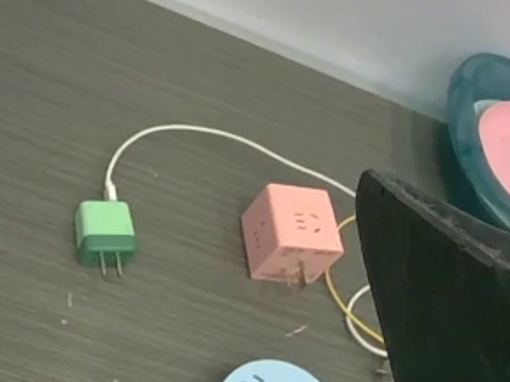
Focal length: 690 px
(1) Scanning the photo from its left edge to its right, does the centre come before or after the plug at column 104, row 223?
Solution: after
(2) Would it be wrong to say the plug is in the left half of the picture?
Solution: no
